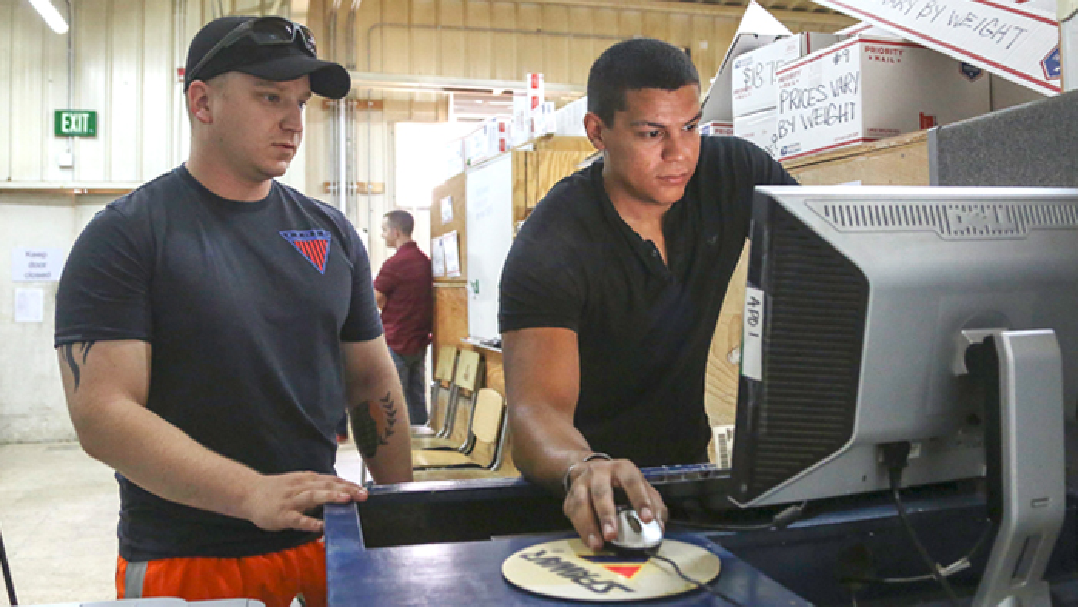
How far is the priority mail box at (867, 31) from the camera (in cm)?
203.8
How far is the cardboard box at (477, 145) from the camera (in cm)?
440.8
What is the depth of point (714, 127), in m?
2.596
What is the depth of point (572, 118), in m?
3.866
